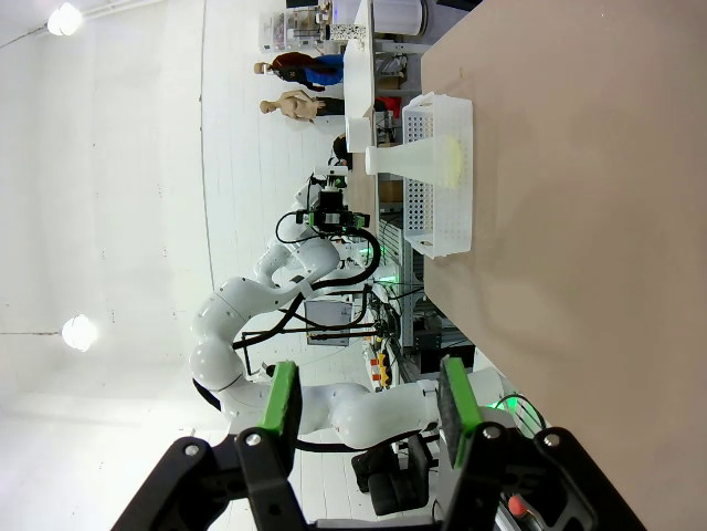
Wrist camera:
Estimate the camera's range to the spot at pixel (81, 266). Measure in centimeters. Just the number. 386.6
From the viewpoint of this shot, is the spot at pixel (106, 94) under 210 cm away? no
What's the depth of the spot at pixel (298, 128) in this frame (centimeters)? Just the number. 411.7
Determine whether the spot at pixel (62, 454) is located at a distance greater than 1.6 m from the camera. yes
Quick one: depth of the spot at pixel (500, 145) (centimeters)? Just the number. 54.7
